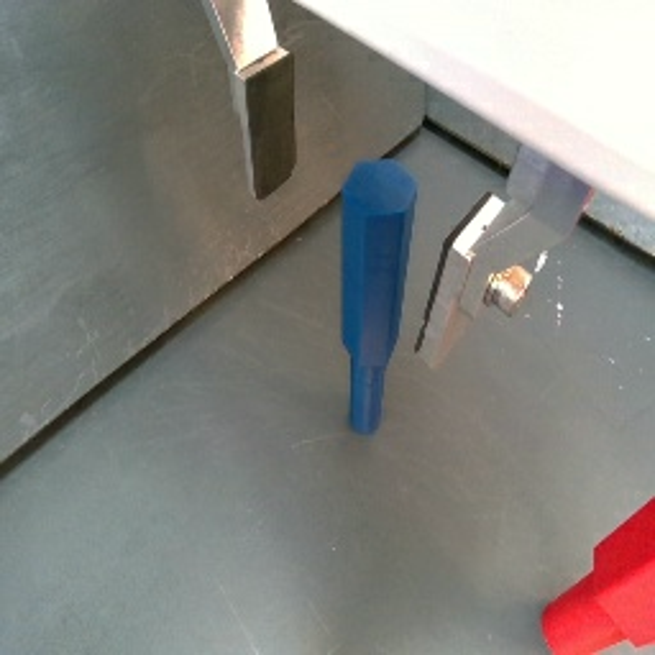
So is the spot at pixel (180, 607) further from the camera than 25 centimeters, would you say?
no

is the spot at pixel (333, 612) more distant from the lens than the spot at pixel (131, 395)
no

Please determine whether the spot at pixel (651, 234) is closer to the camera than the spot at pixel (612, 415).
no

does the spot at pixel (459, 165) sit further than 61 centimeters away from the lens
no

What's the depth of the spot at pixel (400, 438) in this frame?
I'd say 18.9 centimeters.

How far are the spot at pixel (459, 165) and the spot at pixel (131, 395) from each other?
That's roughly 24.5 centimeters.

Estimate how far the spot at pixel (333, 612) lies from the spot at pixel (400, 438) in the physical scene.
About 6.5 centimeters apart.

